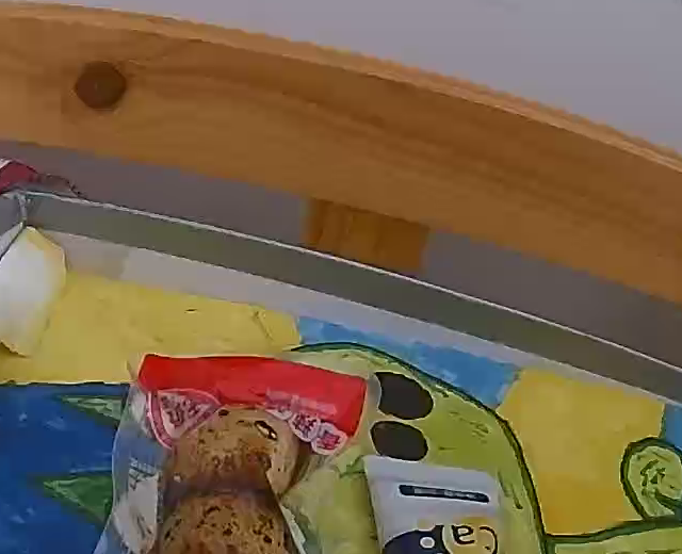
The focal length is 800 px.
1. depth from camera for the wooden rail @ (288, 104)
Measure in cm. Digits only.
28.4
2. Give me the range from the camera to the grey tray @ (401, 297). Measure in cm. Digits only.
30.6
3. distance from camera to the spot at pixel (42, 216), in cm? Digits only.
29.3
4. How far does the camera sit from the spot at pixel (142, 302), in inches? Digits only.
11.4
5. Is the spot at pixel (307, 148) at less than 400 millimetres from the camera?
yes
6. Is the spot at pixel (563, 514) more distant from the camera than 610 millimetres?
no
